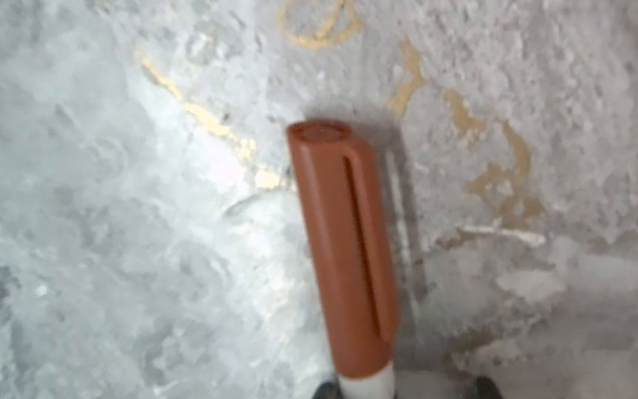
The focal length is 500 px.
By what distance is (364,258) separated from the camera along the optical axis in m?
0.082

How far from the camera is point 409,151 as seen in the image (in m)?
0.086

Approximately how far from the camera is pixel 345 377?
0.090 m

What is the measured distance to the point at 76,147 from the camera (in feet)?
0.328

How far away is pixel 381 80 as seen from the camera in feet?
0.272

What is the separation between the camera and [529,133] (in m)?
0.080

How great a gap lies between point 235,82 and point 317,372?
0.177 feet

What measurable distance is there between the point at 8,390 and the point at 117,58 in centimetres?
7.1

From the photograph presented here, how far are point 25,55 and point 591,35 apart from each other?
9.9 centimetres

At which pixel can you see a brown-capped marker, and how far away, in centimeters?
(351,274), 8.1 centimeters

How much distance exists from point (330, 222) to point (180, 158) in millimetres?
33

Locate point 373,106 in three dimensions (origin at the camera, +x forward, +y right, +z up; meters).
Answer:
(0.085, 0.010, 0.015)

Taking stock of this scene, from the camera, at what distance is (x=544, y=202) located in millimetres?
83

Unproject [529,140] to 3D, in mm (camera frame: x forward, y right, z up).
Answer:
(80, 36, 10)

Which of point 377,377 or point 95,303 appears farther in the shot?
point 95,303

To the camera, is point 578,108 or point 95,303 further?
point 95,303

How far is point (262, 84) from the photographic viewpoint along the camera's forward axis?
0.289 ft
